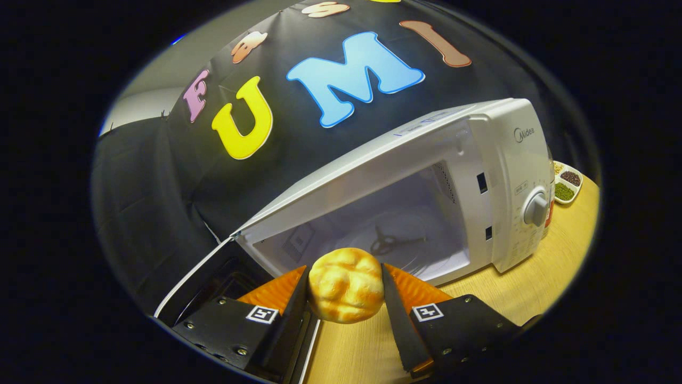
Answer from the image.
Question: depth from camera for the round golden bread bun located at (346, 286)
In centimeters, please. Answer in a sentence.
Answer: The camera sees the round golden bread bun located at (346, 286) at a depth of 10.7 cm.

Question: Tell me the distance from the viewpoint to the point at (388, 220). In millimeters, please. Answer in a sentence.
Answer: Along the camera's viewing axis, the point at (388, 220) is 387 mm out.

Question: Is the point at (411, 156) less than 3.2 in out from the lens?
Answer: no

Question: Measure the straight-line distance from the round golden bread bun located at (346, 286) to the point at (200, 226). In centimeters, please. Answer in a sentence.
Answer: The distance of the round golden bread bun located at (346, 286) from the point at (200, 226) is about 97.5 cm.

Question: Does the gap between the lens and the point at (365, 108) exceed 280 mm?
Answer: yes

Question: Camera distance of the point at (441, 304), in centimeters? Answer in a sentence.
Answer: The point at (441, 304) lies at roughly 6.1 cm from the camera.

